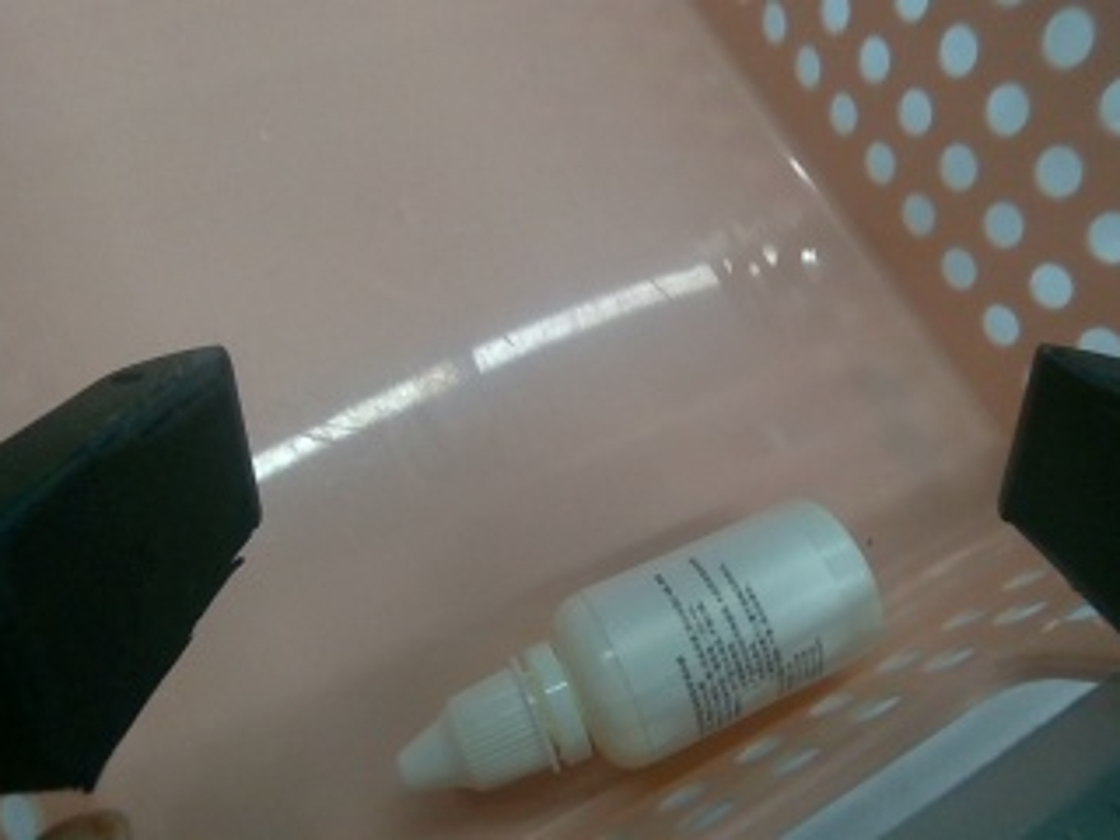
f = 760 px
**Length of the bottle?**
8.7 cm

**Exceeds 1 cm in width: the bottle? Return a boolean.**
true

**I'd like the distance from the camera to the bottle.**
12.4 cm

